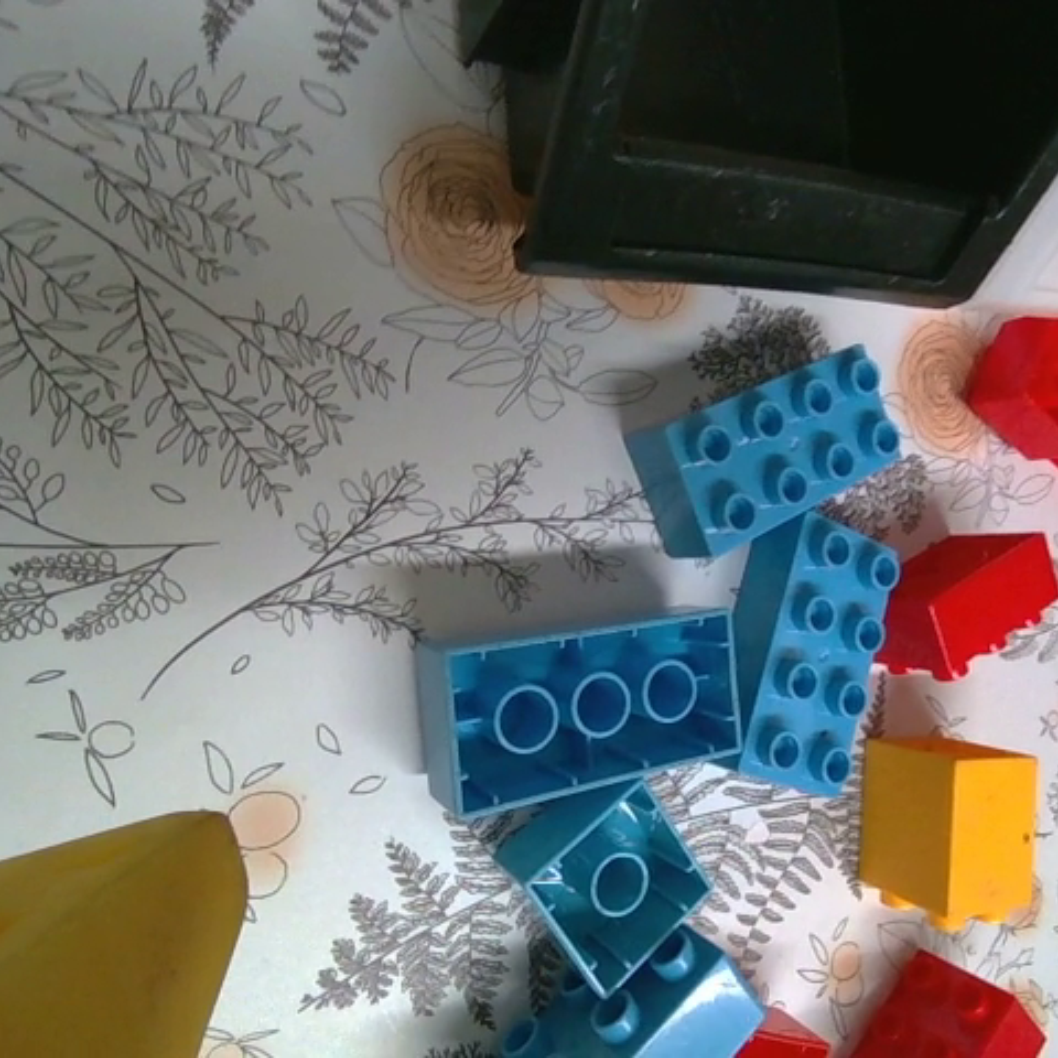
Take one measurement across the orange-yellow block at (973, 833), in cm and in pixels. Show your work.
True size ~ 4.3 cm
Endpoints: (863, 828), (1033, 837)
Size in the image = sqrt((1033 - 863)**2 + (837 - 828)**2) = 170 px
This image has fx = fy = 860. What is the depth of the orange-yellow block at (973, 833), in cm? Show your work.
Depth = focal length * true size / size in the image = 860 * 4.3 / 170 = 21.8 cm
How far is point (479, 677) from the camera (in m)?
0.17
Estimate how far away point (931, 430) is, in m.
0.25
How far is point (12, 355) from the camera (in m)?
0.14
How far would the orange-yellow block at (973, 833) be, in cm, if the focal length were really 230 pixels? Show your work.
Depth = focal length * true size / size in the image = 230 * 4.3 / 170 = 5.8 cm
